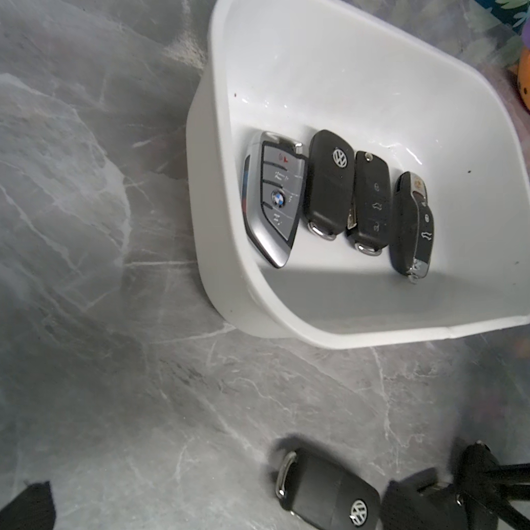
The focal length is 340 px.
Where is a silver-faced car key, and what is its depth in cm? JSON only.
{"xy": [273, 183], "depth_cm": 19.8}
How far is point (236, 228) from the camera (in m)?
0.126
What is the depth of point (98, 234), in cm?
16.7
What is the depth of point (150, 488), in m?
0.159
